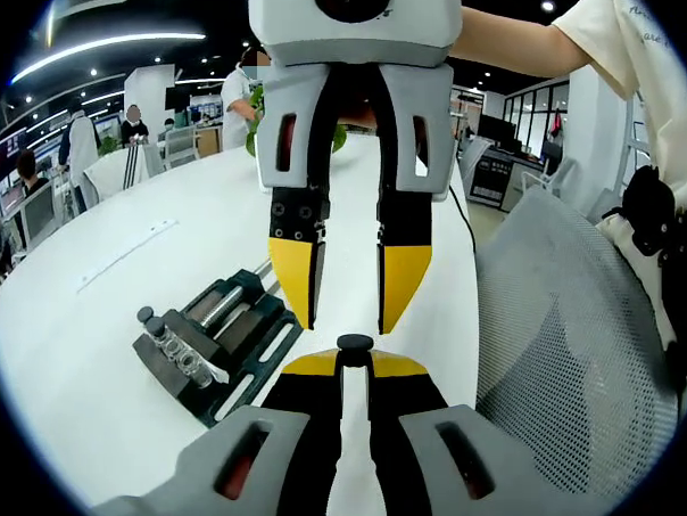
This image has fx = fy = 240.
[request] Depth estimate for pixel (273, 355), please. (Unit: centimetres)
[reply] 20.7 cm.
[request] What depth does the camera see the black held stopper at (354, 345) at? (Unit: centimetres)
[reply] 12.0 cm.
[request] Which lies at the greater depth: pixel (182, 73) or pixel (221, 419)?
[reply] Pixel (182, 73).
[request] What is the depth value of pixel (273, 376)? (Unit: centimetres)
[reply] 19.6 cm.
